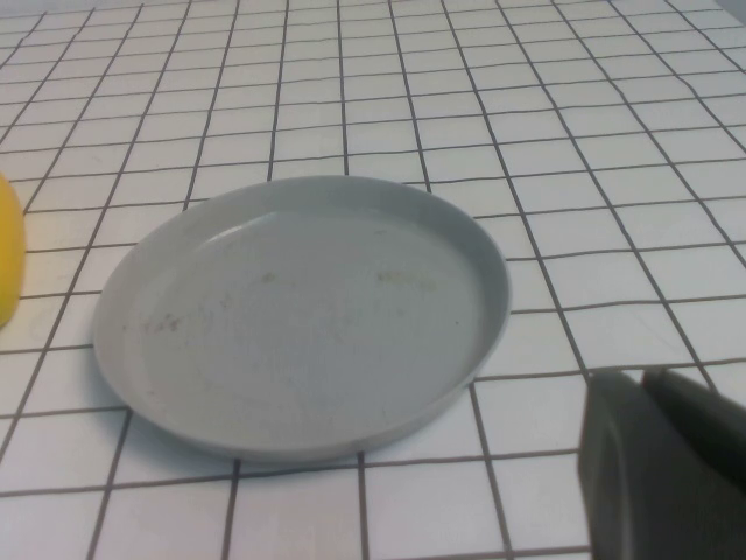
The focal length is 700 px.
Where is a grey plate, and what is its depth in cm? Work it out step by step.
Position in the image: (298, 320)
Edge pixels: (94, 319), (505, 319)
Size in the image = 505 - 94 = 411 px
Actual size ≈ 18.4 cm
Distance = focal length * actual size / size in the image = 700 * 18.4 / 411 = 31.3 cm
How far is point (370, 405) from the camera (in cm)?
29.0
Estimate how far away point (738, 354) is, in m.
0.30
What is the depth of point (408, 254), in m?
0.36
